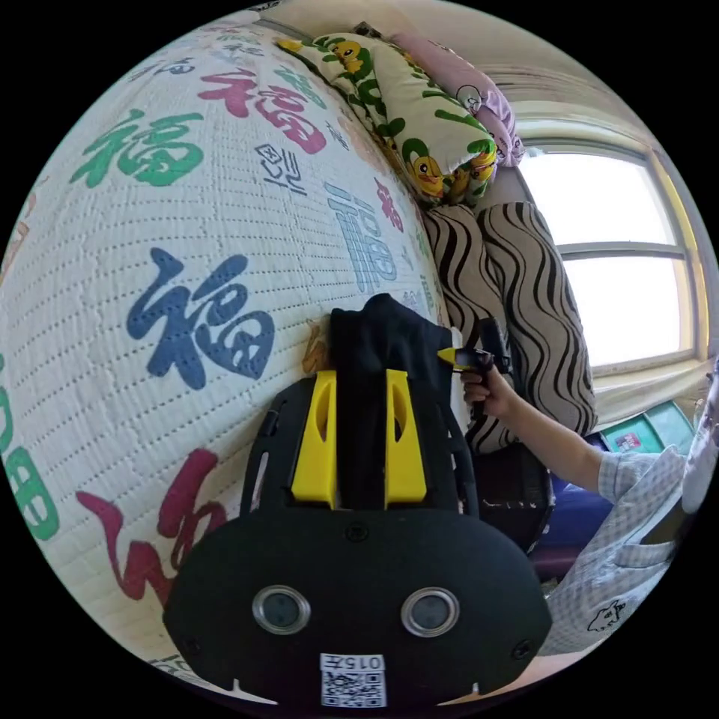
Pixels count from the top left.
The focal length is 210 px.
Operator: depth of the point at [299, 323]
Robot: 0.153 metres
Operator: Estimate how far from the lens the point at [534, 352] is.
Robot: 0.670 metres
Operator: Looking from the camera, how much further away is the point at [358, 255] than the point at [261, 362]?
Robot: 0.116 metres
Operator: Looking at this photo, is the point at [505, 520] or the point at [240, 469] farther from where the picture was taken?
Robot: the point at [505, 520]
Operator: Camera distance of the point at [216, 353]?
Robot: 0.099 metres
